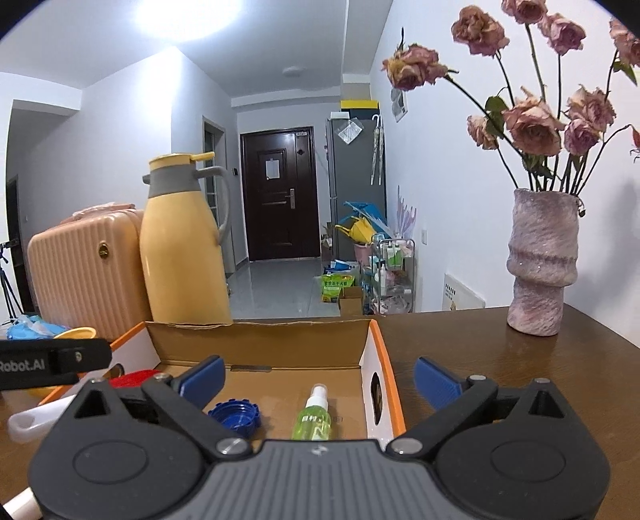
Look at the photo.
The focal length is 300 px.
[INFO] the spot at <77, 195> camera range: 2.36 m.
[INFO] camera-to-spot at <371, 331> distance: 0.34 m.
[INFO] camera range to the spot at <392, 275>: 1.99 m.
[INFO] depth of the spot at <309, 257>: 4.76 m.
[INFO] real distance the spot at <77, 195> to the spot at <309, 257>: 3.53 m.
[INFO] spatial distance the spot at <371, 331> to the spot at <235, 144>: 4.68 m.
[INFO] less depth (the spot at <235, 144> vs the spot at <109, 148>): The spot at <109, 148>.
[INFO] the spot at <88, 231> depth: 0.38 m.
